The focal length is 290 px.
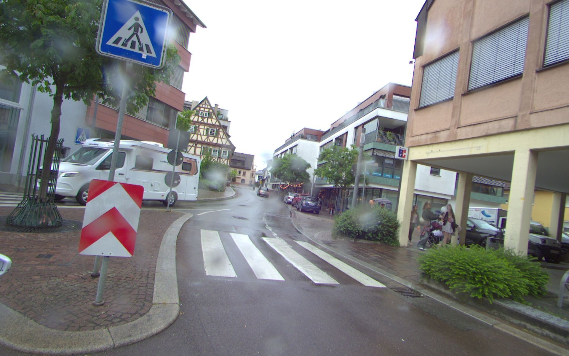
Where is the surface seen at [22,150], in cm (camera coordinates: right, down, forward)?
(-1169, -151, 1300)

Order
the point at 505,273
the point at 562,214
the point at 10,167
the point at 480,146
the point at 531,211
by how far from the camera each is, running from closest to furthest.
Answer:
the point at 505,273
the point at 531,211
the point at 480,146
the point at 562,214
the point at 10,167

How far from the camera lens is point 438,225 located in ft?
33.8

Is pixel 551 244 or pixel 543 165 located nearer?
pixel 543 165

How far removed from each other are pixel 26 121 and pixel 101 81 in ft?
30.8

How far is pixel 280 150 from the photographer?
61.4 meters

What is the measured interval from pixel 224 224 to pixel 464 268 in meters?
7.72

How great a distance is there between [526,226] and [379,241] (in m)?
4.52

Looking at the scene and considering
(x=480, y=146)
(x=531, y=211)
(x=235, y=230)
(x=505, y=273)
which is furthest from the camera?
(x=235, y=230)

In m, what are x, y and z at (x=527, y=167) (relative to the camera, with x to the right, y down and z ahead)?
(5.67, -0.42, 6.85)

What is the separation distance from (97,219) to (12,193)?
21.0 ft

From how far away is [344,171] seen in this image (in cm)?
2463

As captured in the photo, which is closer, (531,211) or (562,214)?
(531,211)

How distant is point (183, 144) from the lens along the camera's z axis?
11.4 metres

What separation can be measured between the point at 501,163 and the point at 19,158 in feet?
63.1

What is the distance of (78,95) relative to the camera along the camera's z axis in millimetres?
6980

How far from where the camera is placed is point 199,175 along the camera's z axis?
15903 mm

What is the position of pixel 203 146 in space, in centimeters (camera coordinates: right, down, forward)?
(-1264, -586, 4504)

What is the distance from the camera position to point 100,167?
1076 cm

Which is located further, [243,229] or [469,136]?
[243,229]

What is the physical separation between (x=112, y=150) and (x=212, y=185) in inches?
1121

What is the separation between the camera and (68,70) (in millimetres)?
5149

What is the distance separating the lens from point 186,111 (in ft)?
90.3
